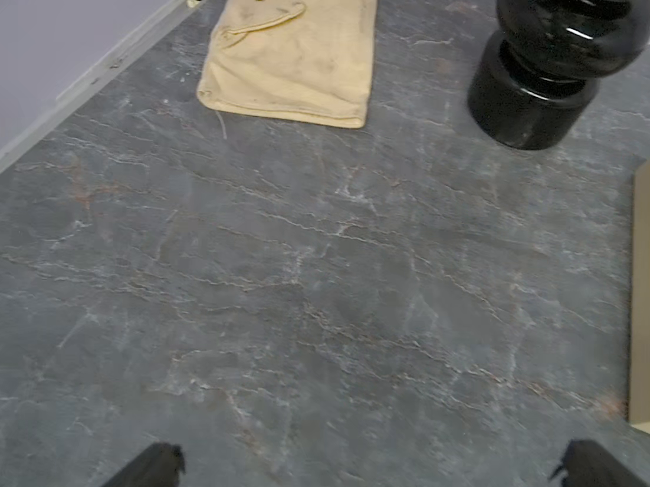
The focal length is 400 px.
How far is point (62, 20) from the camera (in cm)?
30.0
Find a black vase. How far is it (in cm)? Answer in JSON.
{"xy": [571, 32], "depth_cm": 24.1}
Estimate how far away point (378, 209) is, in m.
0.28
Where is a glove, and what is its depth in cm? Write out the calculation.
Position in the image: (299, 32)
Opposite edges: (223, 10), (374, 30)
Size in the image = sqrt((374 - 223)**2 + (30 - 10)**2) = 152 px
True size ~ 13.0 cm
Distance from the camera = focal length * true size / size in the image = 400 * 13.0 / 152 = 34.2 cm
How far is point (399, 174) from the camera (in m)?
0.29
